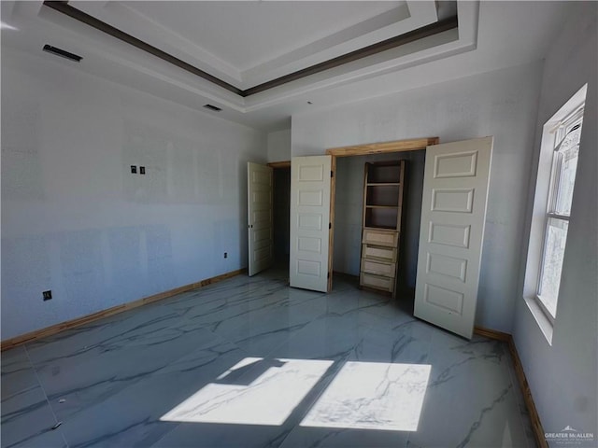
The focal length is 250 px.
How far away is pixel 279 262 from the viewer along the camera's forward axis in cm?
568

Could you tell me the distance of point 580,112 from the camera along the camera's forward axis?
1649 mm

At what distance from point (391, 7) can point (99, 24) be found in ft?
8.53

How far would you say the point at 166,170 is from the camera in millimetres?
3469

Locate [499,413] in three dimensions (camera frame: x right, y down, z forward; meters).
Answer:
(1.39, 1.31, 1.70)

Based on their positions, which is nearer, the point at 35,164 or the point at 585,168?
the point at 585,168

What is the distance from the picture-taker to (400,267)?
12.6ft

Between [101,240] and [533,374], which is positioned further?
[101,240]

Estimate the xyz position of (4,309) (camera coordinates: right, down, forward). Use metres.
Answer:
(-2.76, 0.80, 2.30)

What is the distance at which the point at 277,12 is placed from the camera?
2109mm

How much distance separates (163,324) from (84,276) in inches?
40.7

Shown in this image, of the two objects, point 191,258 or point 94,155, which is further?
point 191,258

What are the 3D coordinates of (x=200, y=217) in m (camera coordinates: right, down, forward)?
(-1.59, -0.10, 3.98)

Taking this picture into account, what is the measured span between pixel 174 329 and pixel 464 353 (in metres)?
2.99

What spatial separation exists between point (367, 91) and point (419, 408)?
3.24 metres

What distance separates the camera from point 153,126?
10.8 ft

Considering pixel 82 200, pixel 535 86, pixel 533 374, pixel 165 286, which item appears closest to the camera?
pixel 533 374

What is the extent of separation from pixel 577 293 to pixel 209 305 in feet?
11.2

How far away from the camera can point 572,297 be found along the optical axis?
130cm

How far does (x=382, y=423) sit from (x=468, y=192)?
86.6 inches

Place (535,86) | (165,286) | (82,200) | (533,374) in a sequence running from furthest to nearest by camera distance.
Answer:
(165,286)
(82,200)
(535,86)
(533,374)

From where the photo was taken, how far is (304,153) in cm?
391

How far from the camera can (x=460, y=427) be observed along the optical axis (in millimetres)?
1595
